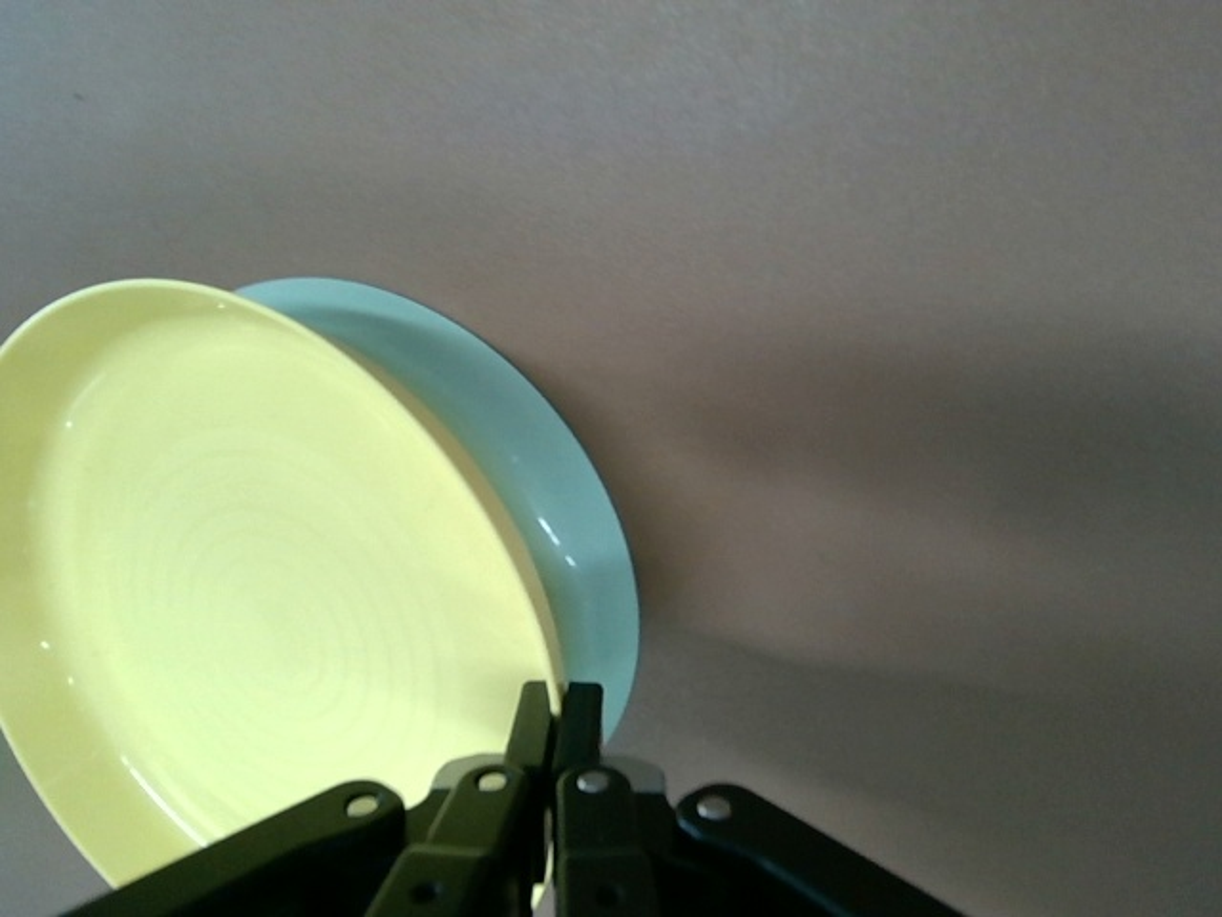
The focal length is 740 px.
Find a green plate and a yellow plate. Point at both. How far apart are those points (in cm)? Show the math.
Green plate: pixel (554, 495), depth ≈ 18.9 cm
Yellow plate: pixel (249, 572), depth ≈ 19.1 cm
Offset in the image plane ≈ 8.2 cm
Depth offset = 19.1 − 18.9 = 0.2 cm
Distance = √(offset in the image plane² + depth offset²) = √(8.2² + 0.2²) = 8.2 cm
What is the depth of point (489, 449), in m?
0.189
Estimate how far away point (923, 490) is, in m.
0.167
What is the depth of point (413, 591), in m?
0.176
